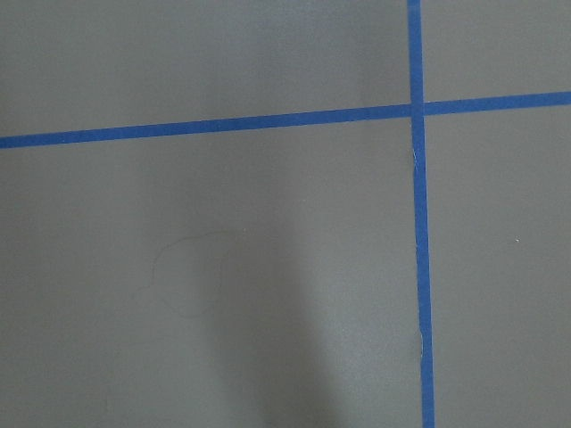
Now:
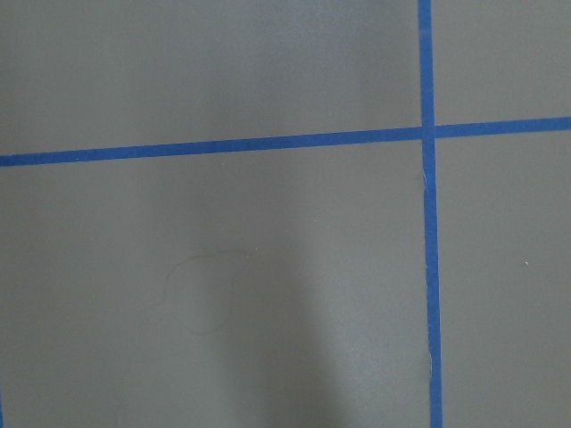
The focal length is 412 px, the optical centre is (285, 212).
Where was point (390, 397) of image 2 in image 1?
[381, 377]
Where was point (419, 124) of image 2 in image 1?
[409, 101]
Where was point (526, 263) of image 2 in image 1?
[517, 241]
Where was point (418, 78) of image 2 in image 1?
[407, 54]
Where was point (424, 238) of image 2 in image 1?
[414, 217]
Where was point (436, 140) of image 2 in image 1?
[426, 117]
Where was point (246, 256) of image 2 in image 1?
[235, 237]
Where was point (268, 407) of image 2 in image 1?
[259, 389]
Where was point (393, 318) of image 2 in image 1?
[383, 298]
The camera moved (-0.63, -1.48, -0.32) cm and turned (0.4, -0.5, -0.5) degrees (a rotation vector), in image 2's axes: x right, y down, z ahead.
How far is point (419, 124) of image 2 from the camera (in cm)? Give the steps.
Same point in image 1: (409, 101)
Lens distortion: small
With the camera's turn undone = (409, 101) rotated by (-0.4, 0.5, 0.5) degrees = (414, 105)
Disparity in y = 105 - 124 = -19 px
Pixels from centre = 105 - 212 = -107 px
Depth = (focal length * move down - pixels from centre * move ahead) / disparity = (412 * (-1.48) - (-107) * (-0.32)) / (-19) = (-609.76 - 34.24) / (-19) = -644 / (-19) = 33.9 cm
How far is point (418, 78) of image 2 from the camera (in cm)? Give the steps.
Same point in image 1: (407, 54)
Lens distortion: small
With the camera's turn undone = (407, 54) rotated by (-0.4, 0.5, 0.5) degrees = (412, 58)
Disparity in y = 58 - 78 = -20 px
Pixels from centre = 58 - 212 = -154 px
Depth = (focal length * move down - pixels from centre * move ahead) / disparity = (412 * (-1.48) - (-154) * (-0.32)) / (-20) = (-609.76 - 49.28) / (-20) = -659.04 / (-20) = 33.0 cm
